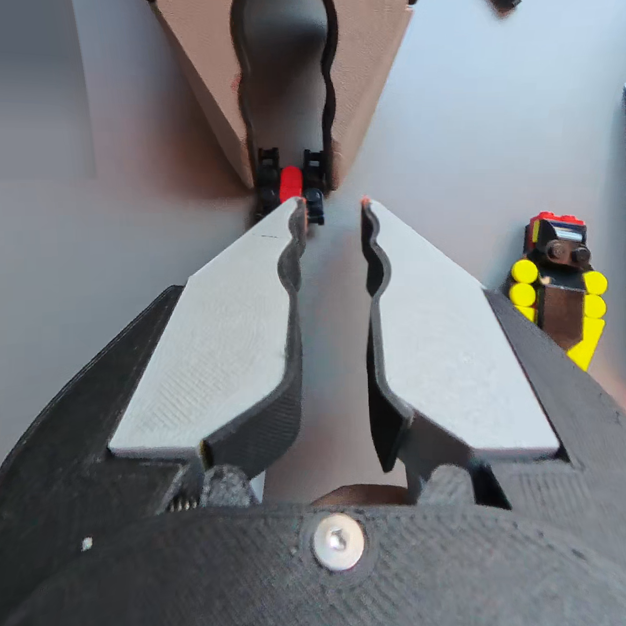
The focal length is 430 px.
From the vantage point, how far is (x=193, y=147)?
16.0 centimetres

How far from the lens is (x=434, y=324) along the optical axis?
86mm

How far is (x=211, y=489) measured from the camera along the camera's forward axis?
0.207ft

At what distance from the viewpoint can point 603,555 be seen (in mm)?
56

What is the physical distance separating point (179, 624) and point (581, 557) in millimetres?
44

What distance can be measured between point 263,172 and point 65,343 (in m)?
0.092

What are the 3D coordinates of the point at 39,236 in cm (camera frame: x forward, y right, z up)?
(16.1, -9.9, 3.0)

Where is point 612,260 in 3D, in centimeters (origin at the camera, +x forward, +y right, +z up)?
(15.5, 11.3, 2.1)

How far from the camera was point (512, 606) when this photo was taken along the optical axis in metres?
0.049

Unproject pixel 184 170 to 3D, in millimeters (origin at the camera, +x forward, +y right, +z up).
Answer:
(160, -49, 55)

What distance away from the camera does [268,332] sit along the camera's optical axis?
0.086 m

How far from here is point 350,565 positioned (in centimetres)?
5.5

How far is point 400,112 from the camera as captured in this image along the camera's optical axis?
0.158 metres

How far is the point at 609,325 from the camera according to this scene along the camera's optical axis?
15.5cm
